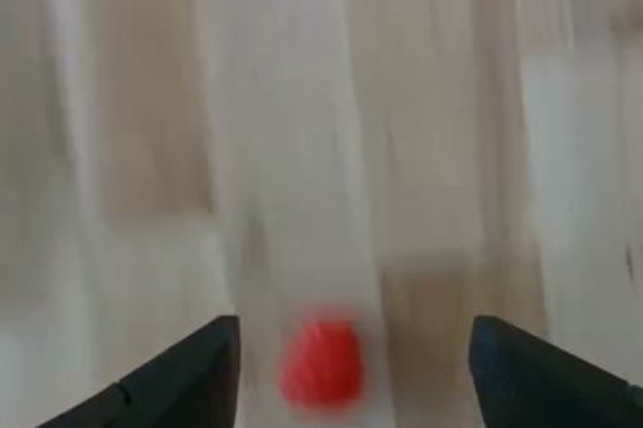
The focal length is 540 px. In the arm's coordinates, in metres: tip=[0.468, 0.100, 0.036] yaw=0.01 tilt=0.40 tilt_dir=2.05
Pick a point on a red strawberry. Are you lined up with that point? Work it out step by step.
Red strawberry: pixel (323, 372)
Spot straight below the gripper: (382, 318)
Error right in the picture ≈ -0.014 m
Error up in the picture ≈ -0.012 m
Picture right, in the arm's axes = (cos(yaw), sin(yaw)) = (cos(0.01), sin(0.01)) = (1.000, 0.010)
Picture up, in the arm's axes = (-sin(yaw), cos(yaw)) = (-0.010, 1.000)
Move = error right × picture right + error up × picture up = -0.014 × (1.000, 0.010) + (-0.012) × (-0.010, 1.000) = (-0.014, -0.012) m
New position = tip + move = (0.468, 0.100) + (-0.014, -0.012) = (0.454, 0.088) m
Length of the move = √((-0.014)² + (-0.012)²) = 0.018 m
Lined up (within 0.02 m)? 0.018 < 0.02, so yes
